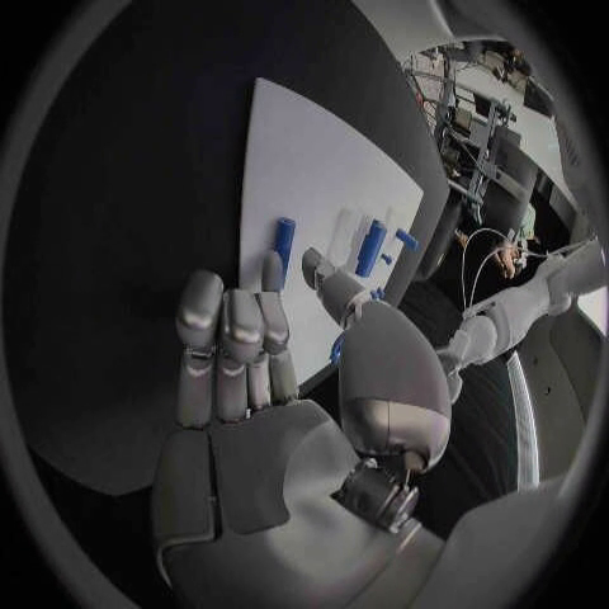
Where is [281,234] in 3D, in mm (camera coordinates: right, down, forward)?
(-14, -41, 122)

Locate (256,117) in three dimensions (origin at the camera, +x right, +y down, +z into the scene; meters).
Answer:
(-0.026, -0.091, 0.078)

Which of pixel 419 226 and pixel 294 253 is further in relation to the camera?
pixel 419 226

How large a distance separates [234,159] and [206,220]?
3.8 cm

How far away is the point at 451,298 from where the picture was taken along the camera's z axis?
201.9 centimetres

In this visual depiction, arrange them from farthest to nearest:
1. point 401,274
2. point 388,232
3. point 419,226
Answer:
point 401,274 > point 419,226 > point 388,232

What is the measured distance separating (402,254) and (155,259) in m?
0.478

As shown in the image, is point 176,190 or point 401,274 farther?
point 401,274

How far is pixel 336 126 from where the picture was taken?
0.109 m

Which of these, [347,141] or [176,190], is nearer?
[176,190]

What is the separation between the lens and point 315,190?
0.134 m

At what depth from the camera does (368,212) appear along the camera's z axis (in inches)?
7.59

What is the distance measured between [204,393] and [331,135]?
16.8 centimetres

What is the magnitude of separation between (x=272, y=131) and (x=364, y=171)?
111 millimetres

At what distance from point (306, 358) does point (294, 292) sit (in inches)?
6.15

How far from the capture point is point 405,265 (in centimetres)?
46.3

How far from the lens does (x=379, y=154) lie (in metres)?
0.151

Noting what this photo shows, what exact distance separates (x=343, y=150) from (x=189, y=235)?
137 mm

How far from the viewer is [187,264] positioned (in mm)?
107

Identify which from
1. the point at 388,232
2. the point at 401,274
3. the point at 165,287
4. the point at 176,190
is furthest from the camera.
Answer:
the point at 401,274

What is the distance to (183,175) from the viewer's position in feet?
0.253

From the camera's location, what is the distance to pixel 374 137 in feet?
0.449

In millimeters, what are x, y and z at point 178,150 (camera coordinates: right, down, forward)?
(-70, -71, 67)
